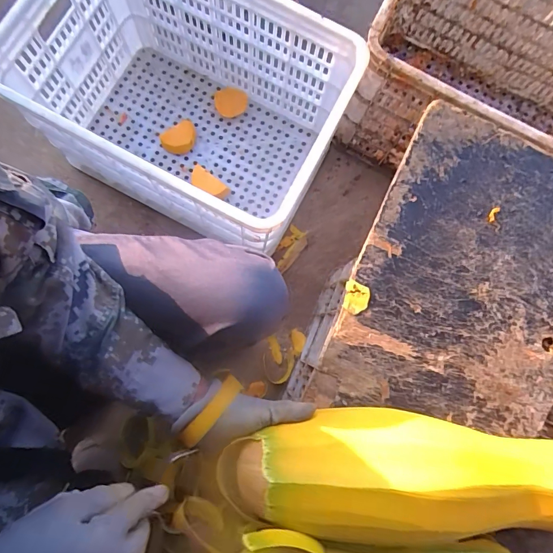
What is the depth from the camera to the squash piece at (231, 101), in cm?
85.4
